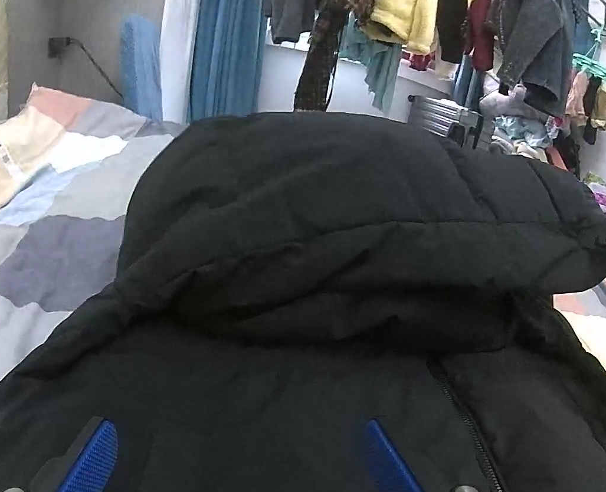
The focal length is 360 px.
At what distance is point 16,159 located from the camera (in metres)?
0.497

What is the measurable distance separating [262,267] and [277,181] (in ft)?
0.183

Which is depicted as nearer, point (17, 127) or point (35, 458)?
point (35, 458)

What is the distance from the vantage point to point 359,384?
0.219m

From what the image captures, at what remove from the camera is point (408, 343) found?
23.8 cm

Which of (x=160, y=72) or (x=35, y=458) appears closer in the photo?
(x=35, y=458)

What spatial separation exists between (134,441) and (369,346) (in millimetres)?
167

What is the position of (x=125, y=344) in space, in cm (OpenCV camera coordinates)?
(-11.4, 6.1, 20.7)

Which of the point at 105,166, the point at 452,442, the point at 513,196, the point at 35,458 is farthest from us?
the point at 105,166

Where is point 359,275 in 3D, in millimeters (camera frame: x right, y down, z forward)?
(34, 17, 216)

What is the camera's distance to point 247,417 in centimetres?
18.1

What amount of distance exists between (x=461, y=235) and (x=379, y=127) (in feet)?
0.327

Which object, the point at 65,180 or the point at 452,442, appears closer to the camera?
the point at 452,442

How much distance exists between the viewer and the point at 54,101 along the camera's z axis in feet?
2.236

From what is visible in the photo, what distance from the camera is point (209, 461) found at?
0.152m

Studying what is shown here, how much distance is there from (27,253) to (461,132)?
77.22 inches

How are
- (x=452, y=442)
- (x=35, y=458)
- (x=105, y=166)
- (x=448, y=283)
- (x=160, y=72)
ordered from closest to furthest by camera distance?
(x=35, y=458) < (x=452, y=442) < (x=448, y=283) < (x=105, y=166) < (x=160, y=72)

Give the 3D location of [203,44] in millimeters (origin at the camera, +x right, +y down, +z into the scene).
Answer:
(-493, -1175, 1790)

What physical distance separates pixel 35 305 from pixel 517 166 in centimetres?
45.8

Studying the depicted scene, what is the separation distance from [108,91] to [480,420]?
4.938 ft

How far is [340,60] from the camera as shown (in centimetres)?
205.1

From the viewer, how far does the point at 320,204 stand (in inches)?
8.65

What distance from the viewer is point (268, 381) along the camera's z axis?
8.18 inches
